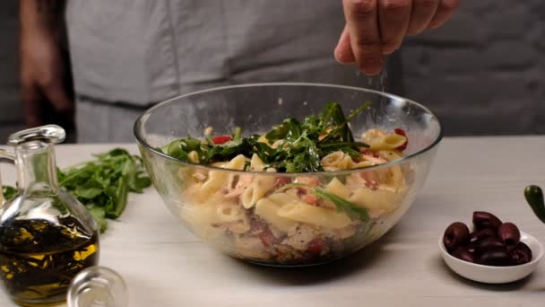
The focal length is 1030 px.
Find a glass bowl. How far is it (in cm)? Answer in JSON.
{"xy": [272, 202], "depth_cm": 80.4}
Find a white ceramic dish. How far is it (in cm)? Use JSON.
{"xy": [495, 270], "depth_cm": 81.9}
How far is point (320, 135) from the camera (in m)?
0.951
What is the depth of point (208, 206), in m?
0.831
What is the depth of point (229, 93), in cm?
107.1
